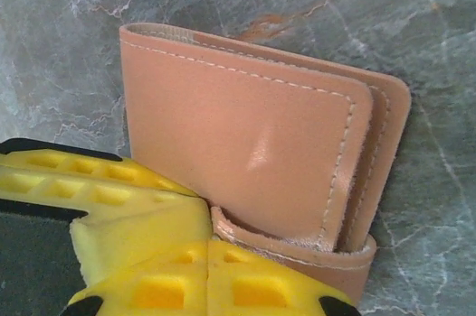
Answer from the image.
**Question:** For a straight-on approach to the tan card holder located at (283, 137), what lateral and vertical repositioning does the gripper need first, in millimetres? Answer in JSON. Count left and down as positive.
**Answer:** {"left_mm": -16, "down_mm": -35}

